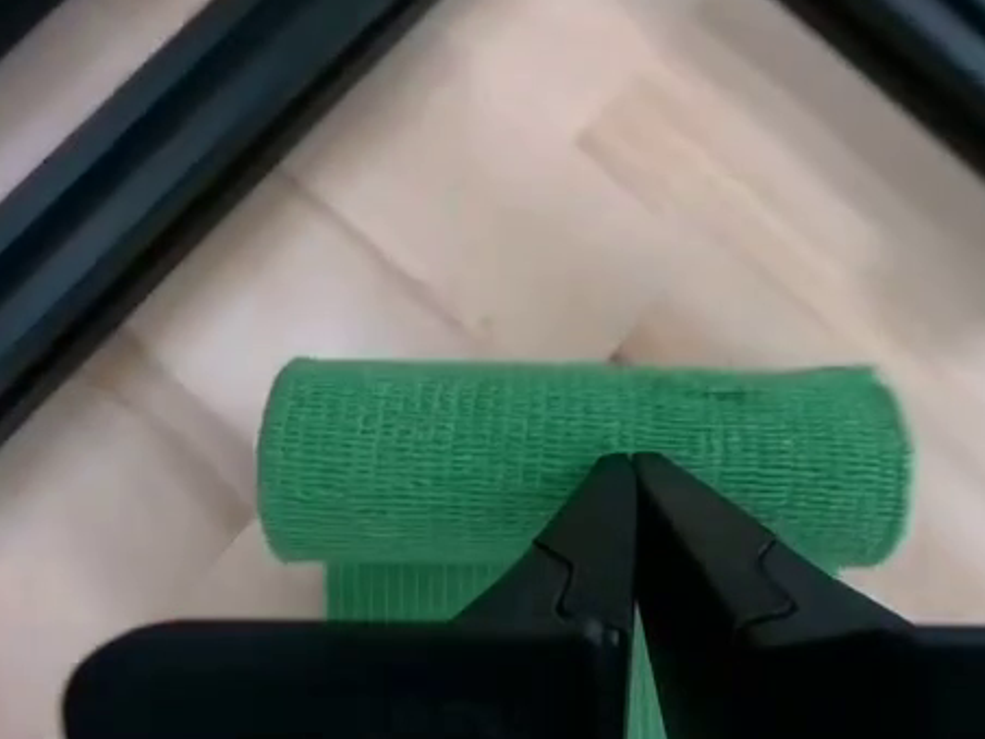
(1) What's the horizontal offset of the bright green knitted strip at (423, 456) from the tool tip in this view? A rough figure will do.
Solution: My estimate is 3 cm left.
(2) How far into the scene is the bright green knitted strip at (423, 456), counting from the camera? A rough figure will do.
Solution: The depth is 11 cm.
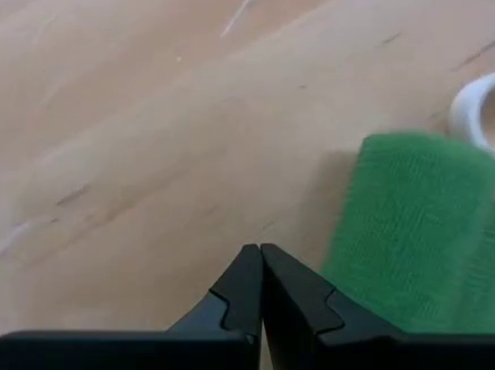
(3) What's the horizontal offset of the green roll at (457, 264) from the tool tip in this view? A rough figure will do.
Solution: My estimate is 6 cm right.
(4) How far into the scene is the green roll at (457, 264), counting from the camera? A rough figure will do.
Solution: The depth is 12 cm.
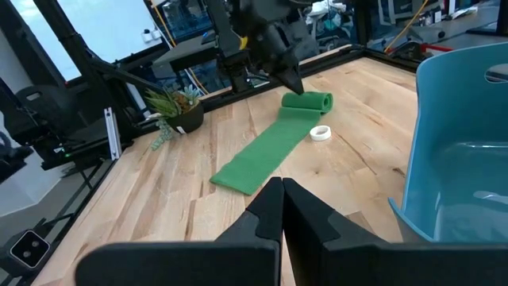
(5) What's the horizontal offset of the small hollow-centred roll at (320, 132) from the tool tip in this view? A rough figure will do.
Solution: My estimate is 10 cm right.
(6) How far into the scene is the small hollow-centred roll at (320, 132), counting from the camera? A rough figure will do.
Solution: The depth is 45 cm.
